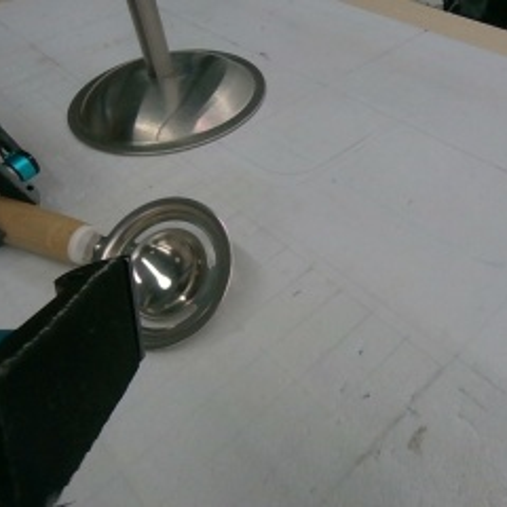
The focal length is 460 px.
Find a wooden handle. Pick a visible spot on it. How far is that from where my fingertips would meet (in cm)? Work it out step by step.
Where the fingertips would meet: pixel (340, 279), depth ≈ 11.2 cm
Wooden handle: pixel (39, 229), depth ≈ 23.4 cm
Ahead = object depth - fingertip depth = 23.4 - 11.2 = 12.2 cm
Right of the fingertips ≈ -14.4 cm
Down from the fingertips ≈ -1.9 cm
Total distance = √(ahead² + right² + down²) = √(12.2² + (-14.4)² + (-1.9)²) = 19.0 cm
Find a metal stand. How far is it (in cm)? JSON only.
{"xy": [172, 100], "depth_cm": 33.4}
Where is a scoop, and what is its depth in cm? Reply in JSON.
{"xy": [172, 237], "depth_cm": 23.2}
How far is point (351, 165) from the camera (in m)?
0.28
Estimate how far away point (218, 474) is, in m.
0.17
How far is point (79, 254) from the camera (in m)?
0.23
